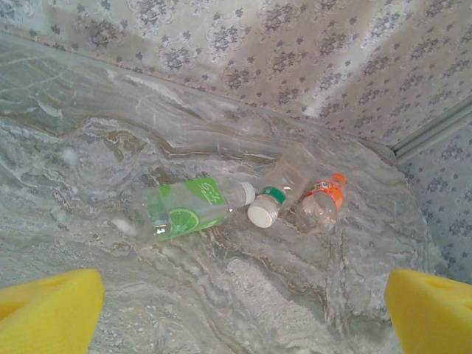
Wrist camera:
Imagine a barrier running down the left edge of the frame. Which would be nearer to it sideways, the orange-labelled bottle at (324, 203) or the green-labelled bottle at (188, 210)? -> The green-labelled bottle.
If the green-labelled bottle at (188, 210) were exchanged with the orange-labelled bottle at (324, 203), would the green-labelled bottle at (188, 210) have to travel leftward in the camera's view? -> No.
